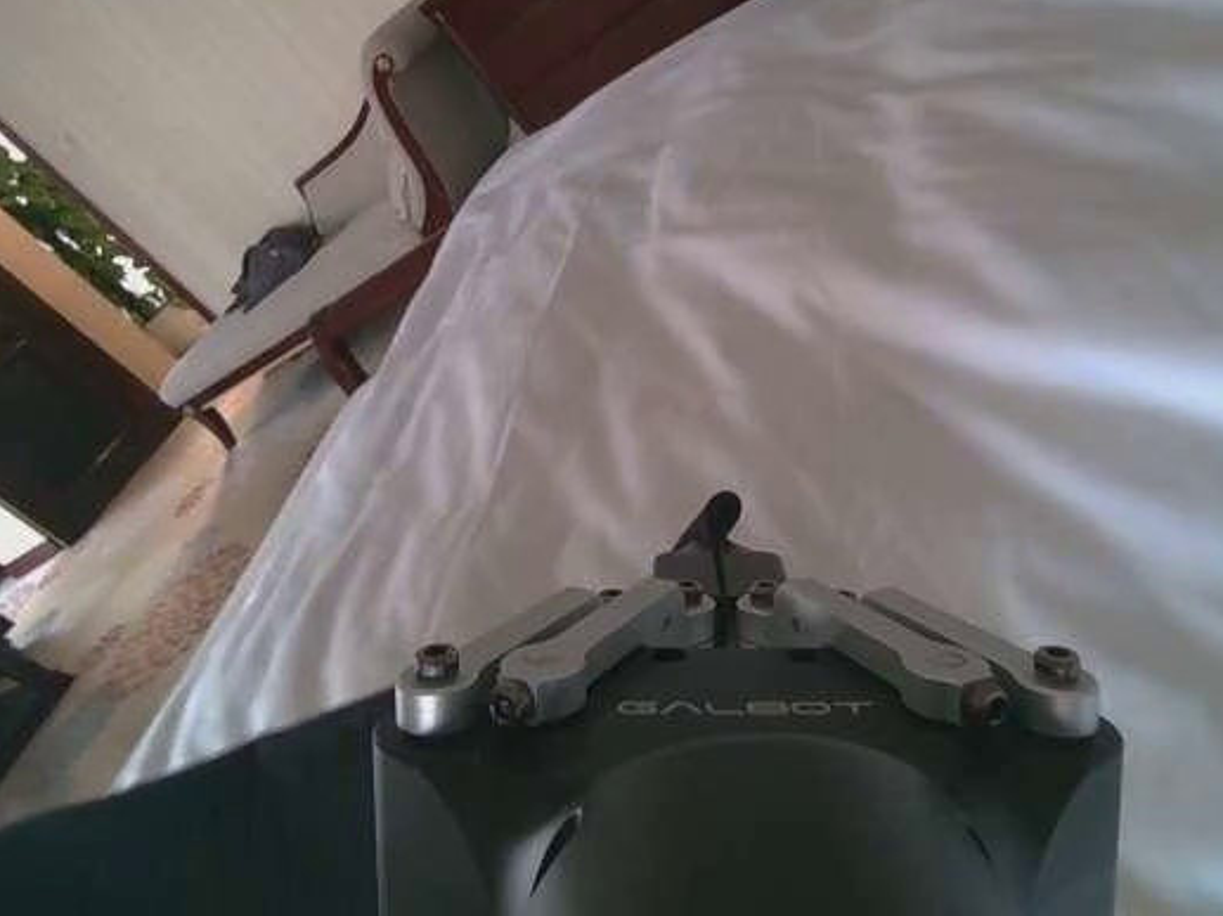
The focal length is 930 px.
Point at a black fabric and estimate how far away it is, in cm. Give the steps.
Pixel: (287, 247)
Edge pixels: (233, 293), (309, 228)
Size in the image = √((309 − 233)² + (293 − 228)²) = 100 px
True size ≈ 42.7 cm
Depth = focal length × true size / size in the image = 930 × 42.7 / 100 = 397.1 cm
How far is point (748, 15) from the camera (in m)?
1.357
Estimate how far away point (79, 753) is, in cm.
257.0
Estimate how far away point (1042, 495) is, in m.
0.431
